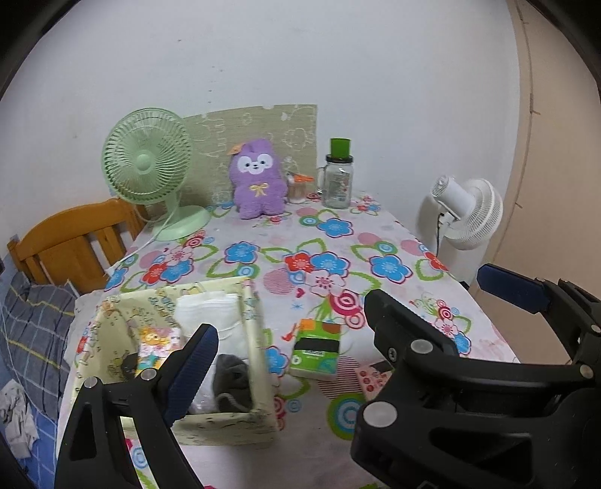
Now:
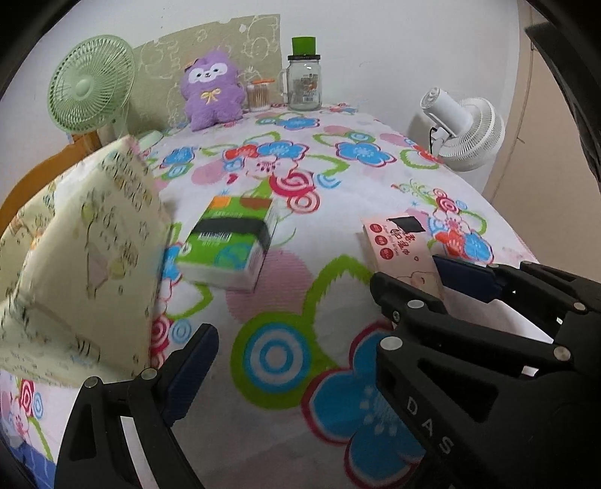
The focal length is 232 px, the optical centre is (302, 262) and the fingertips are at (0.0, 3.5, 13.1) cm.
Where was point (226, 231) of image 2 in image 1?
[320, 350]
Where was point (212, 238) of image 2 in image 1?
[312, 354]
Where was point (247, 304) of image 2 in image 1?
[332, 389]
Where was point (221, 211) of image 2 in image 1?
[312, 333]
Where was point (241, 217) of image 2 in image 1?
[326, 339]
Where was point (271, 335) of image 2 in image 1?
[347, 405]
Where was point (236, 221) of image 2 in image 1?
[323, 341]
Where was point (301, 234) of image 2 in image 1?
[356, 345]
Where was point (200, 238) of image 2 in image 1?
[304, 353]
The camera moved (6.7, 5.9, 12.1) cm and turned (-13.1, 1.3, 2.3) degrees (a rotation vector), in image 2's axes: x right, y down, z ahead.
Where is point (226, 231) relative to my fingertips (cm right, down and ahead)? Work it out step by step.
Match in image 1: (320, 350)
Lens distortion: small
Corrected for the turn = (320, 350) rotated by (13.1, -1.3, -2.3) degrees = (316, 293)
Shift in x = 316 - 226 = 90 px
Pixels from centre = 316 - 302 = 14 px
Depth = (focal length * move right - pixels from centre * move ahead) / shift = (232 * 6.7 - 14 * 12.1) / 90 = (1554.4 - 169.4) / 90 = 1385 / 90 = 15.4 cm
Right of the camera: about -5.3 cm
Down from the camera: about -2.2 cm
From the fingertips = (right, down, depth) - fingertips = (-5.3, -2.2, 15.4) - (0.0, 3.5, 13.1) = (-5.3, -5.7, 2.3) cm
If I closed now, would that point be between the fingertips? no
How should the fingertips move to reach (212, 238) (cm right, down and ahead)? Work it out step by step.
Match in image 1: (312, 354)
Lens distortion: small
Corrected for the turn = (312, 354) rotated by (13.1, -1.3, -2.3) degrees = (309, 296)
Shift in x = 309 - 212 = 97 px
Pixels from centre = 309 - 302 = 7 px
Depth = (focal length * move right - pixels from centre * move ahead) / shift = (232 * 6.7 - 7 * 12.1) / 97 = (1554.4 - 84.7) / 97 = 1469.7 / 97 = 15.2 cm
Right of the camera: about -6.3 cm
Down from the camera: about -1.7 cm
From the fingertips = (right, down, depth) - fingertips = (-6.3, -1.7, 15.2) - (0.0, 3.5, 13.1) = (-6.3, -5.2, 2.1) cm
If I closed now, would that point be between the fingertips? no
